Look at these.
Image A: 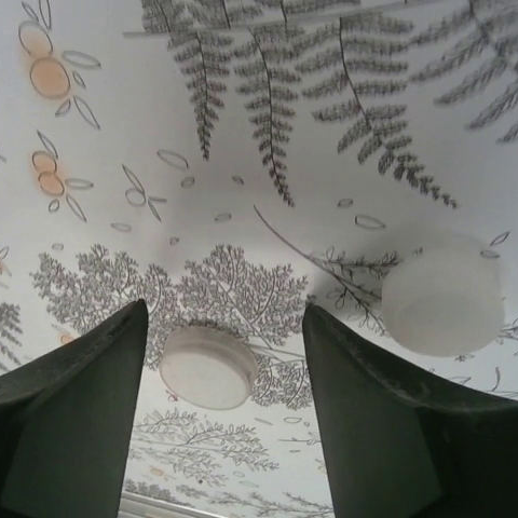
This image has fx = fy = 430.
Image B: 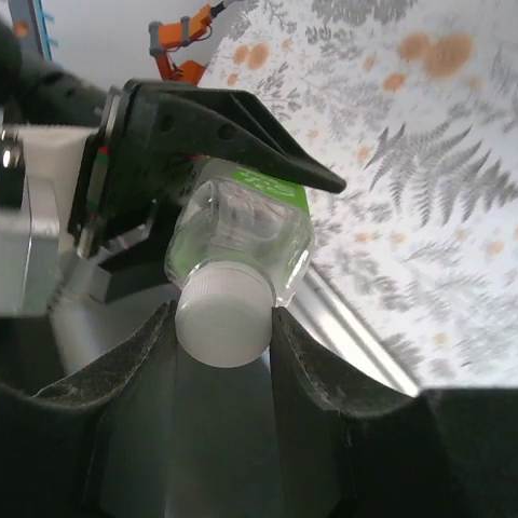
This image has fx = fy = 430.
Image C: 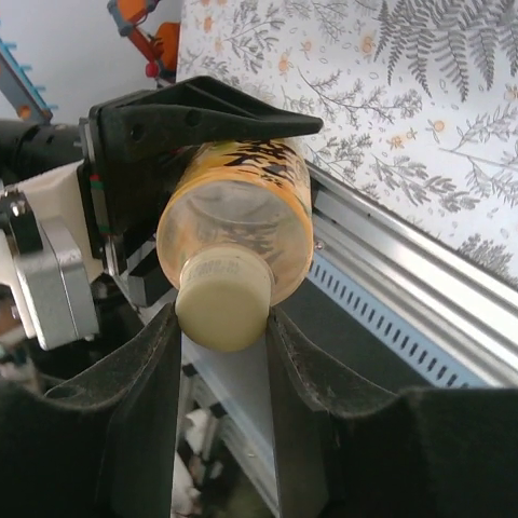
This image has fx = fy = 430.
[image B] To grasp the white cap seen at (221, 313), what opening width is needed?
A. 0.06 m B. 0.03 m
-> B. 0.03 m
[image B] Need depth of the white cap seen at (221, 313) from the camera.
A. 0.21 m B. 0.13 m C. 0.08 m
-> B. 0.13 m
